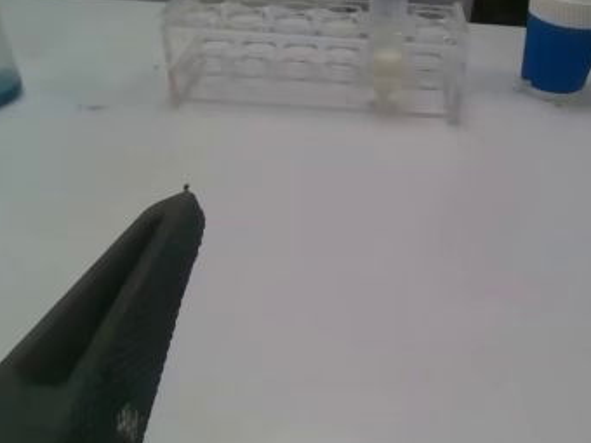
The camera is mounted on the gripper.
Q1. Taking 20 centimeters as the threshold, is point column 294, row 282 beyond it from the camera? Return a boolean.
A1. true

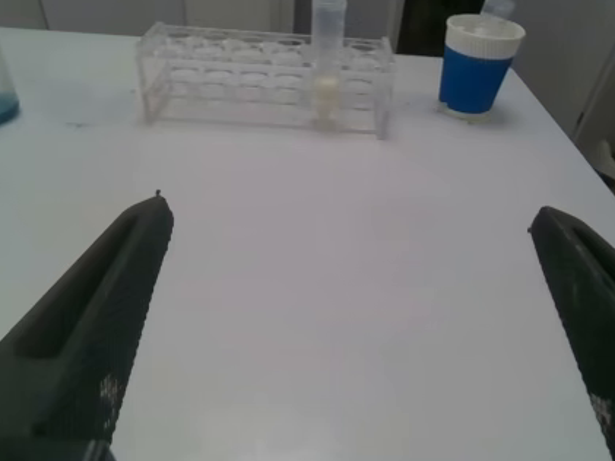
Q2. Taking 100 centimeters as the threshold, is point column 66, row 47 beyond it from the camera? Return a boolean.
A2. false

